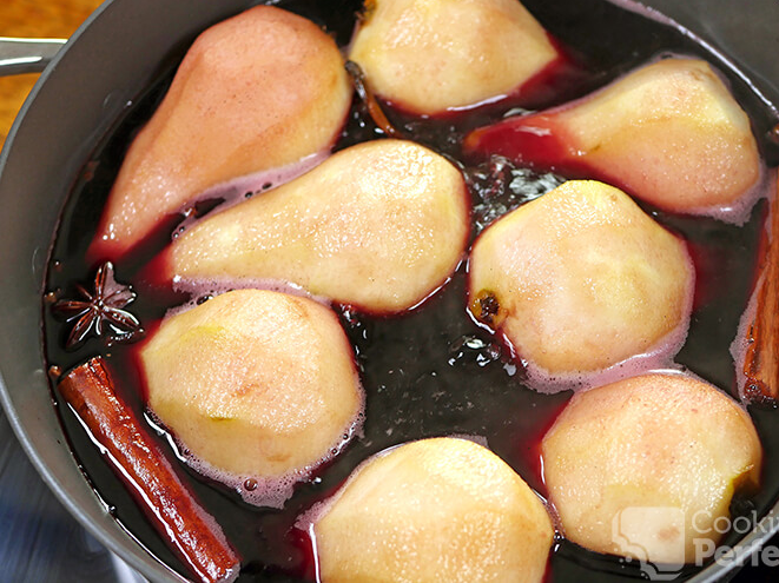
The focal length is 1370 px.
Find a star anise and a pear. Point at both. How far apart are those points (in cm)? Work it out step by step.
Star anise: at (101, 310), depth: about 42.4 cm
Pear: at (343, 230), depth: about 42.4 cm
Offset across the image: about 7.9 cm
Depth offset = 42.4 - 42.4 = 0.0 cm
Straight-line distance = sqrt(offset across the image^2 + depth offset^2) = sqrt(7.9^2 + 0.0^2) = 7.9 cm
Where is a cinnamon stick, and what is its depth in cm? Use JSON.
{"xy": [774, 293], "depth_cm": 42.3}
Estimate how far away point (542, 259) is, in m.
0.412
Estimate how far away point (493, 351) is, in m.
0.418
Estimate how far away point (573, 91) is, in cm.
47.4
